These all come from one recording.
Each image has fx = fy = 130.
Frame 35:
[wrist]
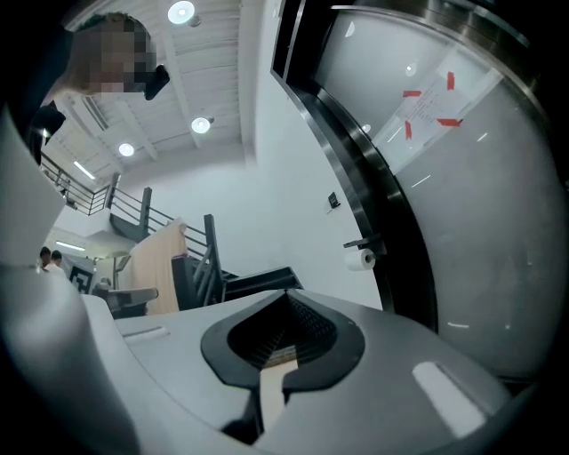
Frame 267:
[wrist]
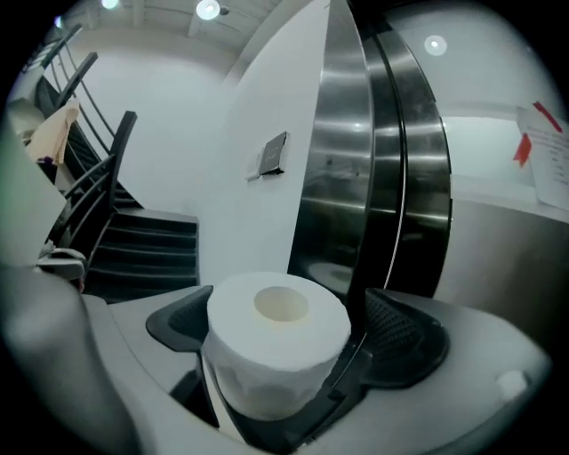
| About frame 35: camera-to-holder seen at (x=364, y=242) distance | 0.50 m |
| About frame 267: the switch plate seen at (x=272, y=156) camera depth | 0.28 m |
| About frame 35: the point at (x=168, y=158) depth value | 3.95 m |
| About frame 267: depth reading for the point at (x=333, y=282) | 0.11 m |
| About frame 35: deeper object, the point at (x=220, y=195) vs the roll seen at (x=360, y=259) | The point at (x=220, y=195) |
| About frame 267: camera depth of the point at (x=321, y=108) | 0.13 m |
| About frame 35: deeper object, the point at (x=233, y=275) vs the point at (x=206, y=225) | The point at (x=233, y=275) |
